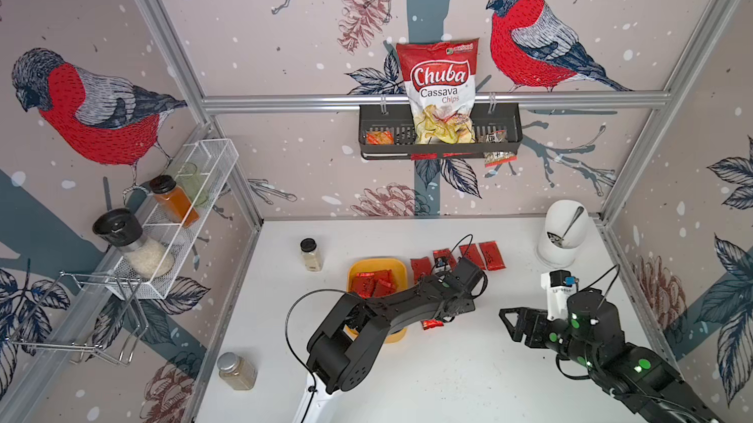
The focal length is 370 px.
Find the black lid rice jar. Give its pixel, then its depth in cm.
(152, 261), 66.2 cm
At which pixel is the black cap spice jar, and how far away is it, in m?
(312, 257), 1.044 m
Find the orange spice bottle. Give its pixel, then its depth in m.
(175, 205), 0.746 m
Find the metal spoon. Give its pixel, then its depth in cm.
(558, 241), 110.2 cm
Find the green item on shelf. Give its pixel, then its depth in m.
(191, 182), 0.768 m
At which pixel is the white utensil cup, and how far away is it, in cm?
(564, 230), 105.4 cm
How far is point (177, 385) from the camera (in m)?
0.866
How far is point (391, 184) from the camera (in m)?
1.190
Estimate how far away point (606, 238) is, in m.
1.201
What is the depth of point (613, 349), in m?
0.555
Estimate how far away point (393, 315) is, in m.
0.595
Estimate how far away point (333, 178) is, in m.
1.161
